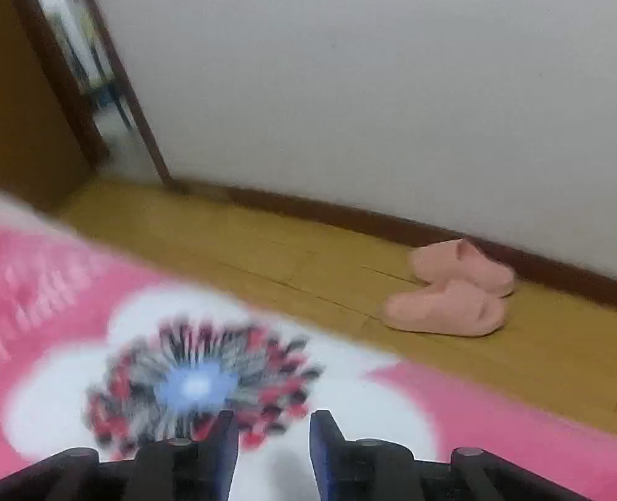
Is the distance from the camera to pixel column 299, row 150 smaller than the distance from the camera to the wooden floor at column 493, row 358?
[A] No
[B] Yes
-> A
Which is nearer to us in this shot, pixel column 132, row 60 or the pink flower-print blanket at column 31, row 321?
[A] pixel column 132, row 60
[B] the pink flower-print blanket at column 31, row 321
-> B
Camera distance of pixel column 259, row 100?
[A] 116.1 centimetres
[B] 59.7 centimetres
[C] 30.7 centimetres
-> A
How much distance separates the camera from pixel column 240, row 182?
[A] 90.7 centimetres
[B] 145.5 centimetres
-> B
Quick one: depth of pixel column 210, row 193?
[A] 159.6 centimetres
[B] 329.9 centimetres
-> A
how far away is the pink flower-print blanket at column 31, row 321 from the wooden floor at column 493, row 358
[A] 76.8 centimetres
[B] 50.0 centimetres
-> A
